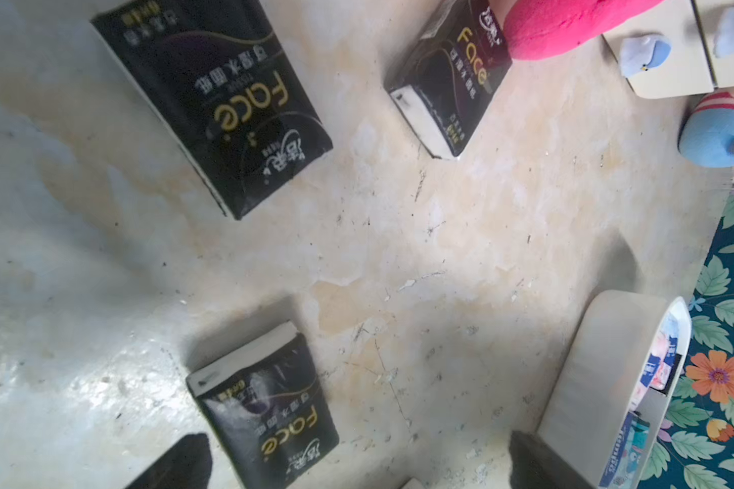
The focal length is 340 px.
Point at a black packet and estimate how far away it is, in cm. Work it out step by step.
Pixel: (191, 39)
Edges: (163, 120), (278, 40)
Size in pixels = √((278 - 163)² + (120 - 40)²) = 140 px
Real size ≈ 4.4 cm
Distance = focal length × real size / size in pixels = 340 × 4.4 / 140 = 10.7 cm
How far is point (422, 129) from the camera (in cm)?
17.2
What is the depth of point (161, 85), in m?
0.098
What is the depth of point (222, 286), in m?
0.142
